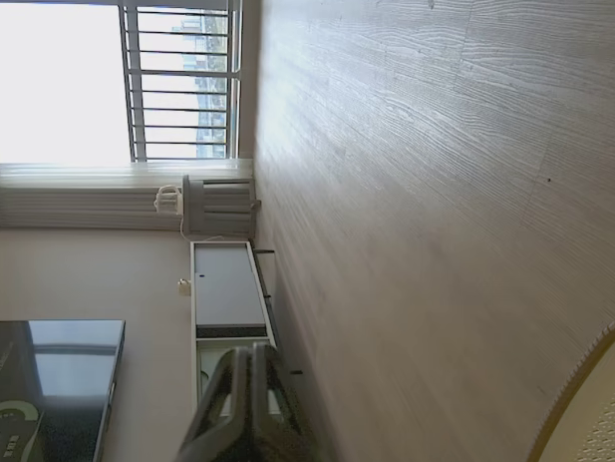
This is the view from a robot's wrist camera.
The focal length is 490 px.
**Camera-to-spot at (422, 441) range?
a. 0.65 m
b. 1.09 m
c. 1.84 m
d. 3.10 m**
b.

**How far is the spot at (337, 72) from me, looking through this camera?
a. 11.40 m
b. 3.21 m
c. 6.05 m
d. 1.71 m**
d.

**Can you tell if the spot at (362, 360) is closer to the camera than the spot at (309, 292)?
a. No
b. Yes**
b.

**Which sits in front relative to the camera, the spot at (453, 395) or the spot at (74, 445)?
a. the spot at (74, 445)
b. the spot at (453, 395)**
b.

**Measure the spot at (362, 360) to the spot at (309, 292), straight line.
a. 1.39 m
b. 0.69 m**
b.

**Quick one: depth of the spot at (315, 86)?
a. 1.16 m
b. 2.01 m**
b.

